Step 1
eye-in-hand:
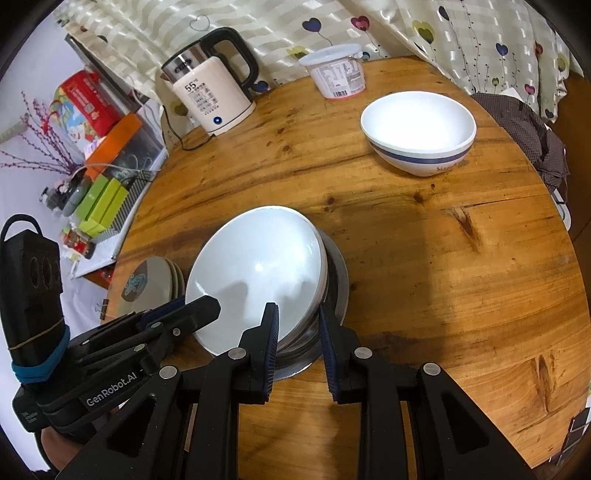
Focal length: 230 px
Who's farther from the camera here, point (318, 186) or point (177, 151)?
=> Comparing point (318, 186) with point (177, 151), the object at greater depth is point (177, 151).
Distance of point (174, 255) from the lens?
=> From where the picture was taken, point (174, 255) is about 310 mm away.
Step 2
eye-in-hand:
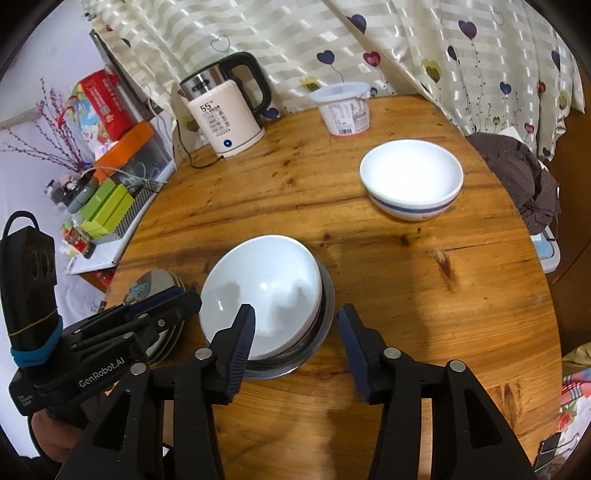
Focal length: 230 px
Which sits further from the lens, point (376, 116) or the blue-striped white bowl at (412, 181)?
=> Of the blue-striped white bowl at (412, 181) and point (376, 116), the more remote from the camera is point (376, 116).
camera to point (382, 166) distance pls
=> Looking through the camera, point (382, 166) is about 232 mm away.
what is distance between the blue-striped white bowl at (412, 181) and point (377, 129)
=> The distance of the blue-striped white bowl at (412, 181) from point (377, 129) is about 213 mm.
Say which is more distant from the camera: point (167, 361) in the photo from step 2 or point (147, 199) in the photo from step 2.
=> In terms of distance to the camera, between point (167, 361) in the photo from step 2 and point (147, 199) in the photo from step 2 the larger belongs to point (147, 199) in the photo from step 2.
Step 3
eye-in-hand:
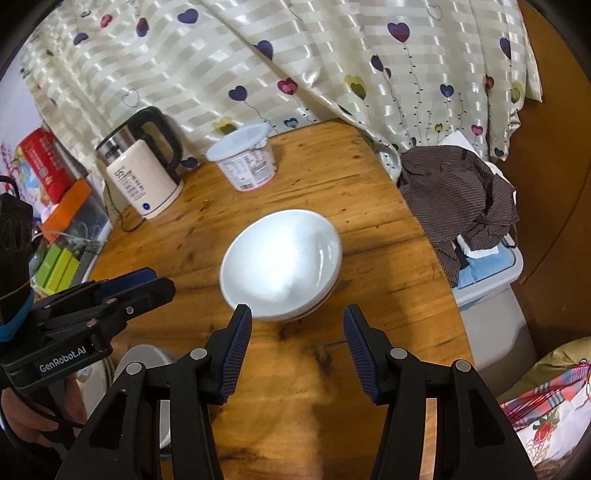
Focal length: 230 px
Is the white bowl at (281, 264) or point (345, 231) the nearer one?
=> For the white bowl at (281, 264) versus point (345, 231), closer to the camera is the white bowl at (281, 264).
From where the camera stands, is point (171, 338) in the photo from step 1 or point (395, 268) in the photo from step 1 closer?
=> Between point (395, 268) in the photo from step 1 and point (171, 338) in the photo from step 1, the nearer to the camera turns out to be point (171, 338) in the photo from step 1.
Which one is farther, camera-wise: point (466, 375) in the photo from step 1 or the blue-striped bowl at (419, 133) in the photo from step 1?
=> Comparing the blue-striped bowl at (419, 133) in the photo from step 1 and point (466, 375) in the photo from step 1, the more distant object is the blue-striped bowl at (419, 133) in the photo from step 1.
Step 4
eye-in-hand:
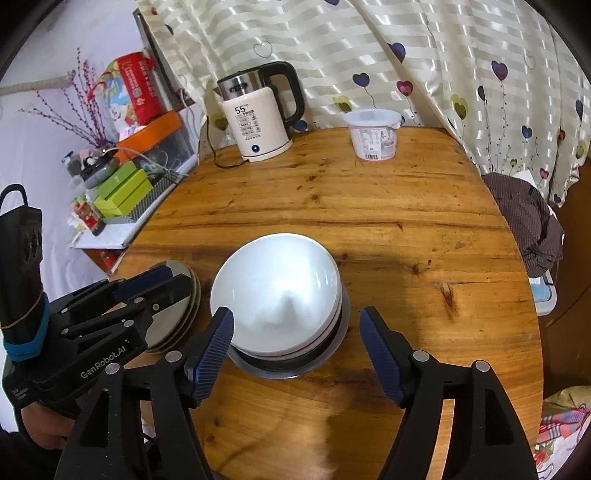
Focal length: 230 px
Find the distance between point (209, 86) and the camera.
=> Along the camera's viewing axis, point (209, 86) is 533 mm out.
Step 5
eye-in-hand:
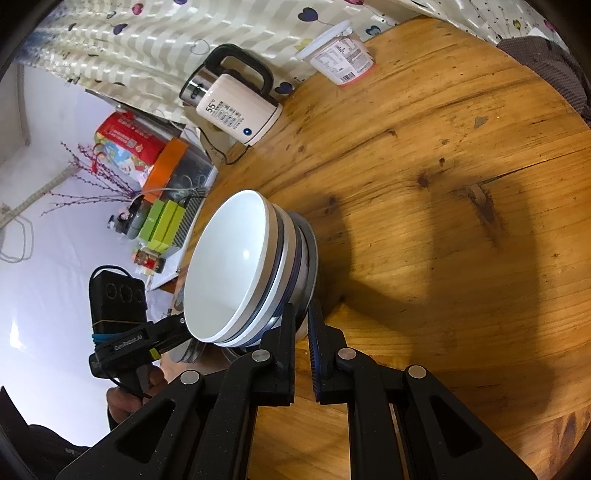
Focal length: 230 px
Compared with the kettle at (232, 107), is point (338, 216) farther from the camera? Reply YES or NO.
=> NO
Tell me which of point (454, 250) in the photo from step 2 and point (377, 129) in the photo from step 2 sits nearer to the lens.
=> Of point (454, 250) in the photo from step 2 and point (377, 129) in the photo from step 2, the one in front from the camera's view is point (454, 250) in the photo from step 2.
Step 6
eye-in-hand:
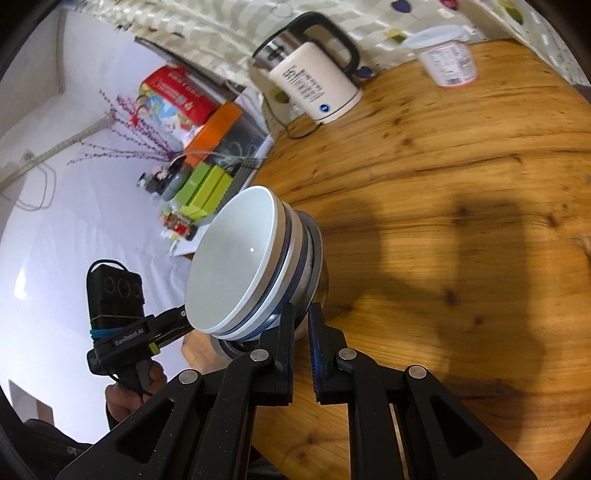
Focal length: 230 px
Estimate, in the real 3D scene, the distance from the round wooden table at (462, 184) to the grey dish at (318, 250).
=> From the round wooden table at (462, 184) to the grey dish at (318, 250) it is 161 mm.
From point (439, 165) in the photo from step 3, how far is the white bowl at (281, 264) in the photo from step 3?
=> Between point (439, 165) in the photo from step 3 and the white bowl at (281, 264) in the photo from step 3, the distance is 535 mm.
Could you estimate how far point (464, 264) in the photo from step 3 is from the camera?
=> The z-distance from the camera to point (464, 264) in the photo from step 3 is 470 mm.
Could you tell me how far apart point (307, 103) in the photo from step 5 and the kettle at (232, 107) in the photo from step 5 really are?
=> The segment joining point (307, 103) in the photo from step 5 and the kettle at (232, 107) in the photo from step 5 has a length of 177 mm.
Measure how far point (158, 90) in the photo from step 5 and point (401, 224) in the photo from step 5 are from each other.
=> The real-world distance between point (158, 90) in the photo from step 5 and point (401, 224) in the photo from step 5 is approximately 779 mm.
